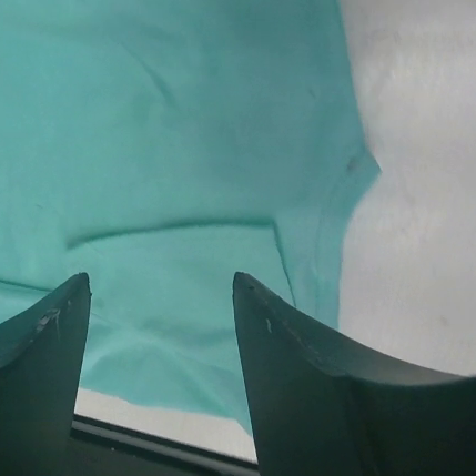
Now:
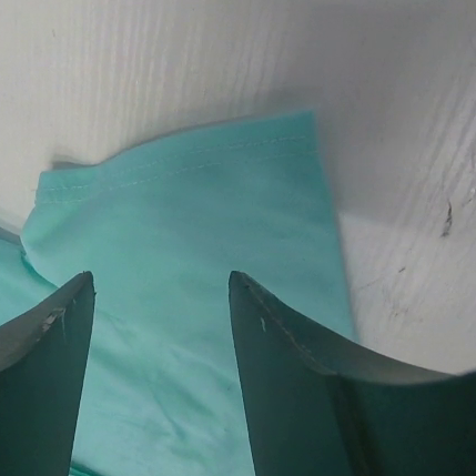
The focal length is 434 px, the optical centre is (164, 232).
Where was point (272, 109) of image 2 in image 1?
out of view
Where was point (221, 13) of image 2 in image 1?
out of view
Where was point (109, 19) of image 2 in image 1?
out of view
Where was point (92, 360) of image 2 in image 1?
[121, 164]
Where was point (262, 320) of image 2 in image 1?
on the gripper
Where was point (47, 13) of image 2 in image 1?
out of view
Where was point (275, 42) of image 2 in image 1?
out of view
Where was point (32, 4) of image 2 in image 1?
out of view
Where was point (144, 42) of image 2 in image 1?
out of view
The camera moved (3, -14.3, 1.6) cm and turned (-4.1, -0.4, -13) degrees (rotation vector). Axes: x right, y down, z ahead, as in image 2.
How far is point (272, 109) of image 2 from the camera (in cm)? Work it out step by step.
In image 1: out of view, so can't triangulate
Estimated depth ≈ 15.8 cm
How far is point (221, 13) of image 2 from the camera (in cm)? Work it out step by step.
In image 1: out of view, so can't triangulate
Estimated depth ≈ 15.1 cm
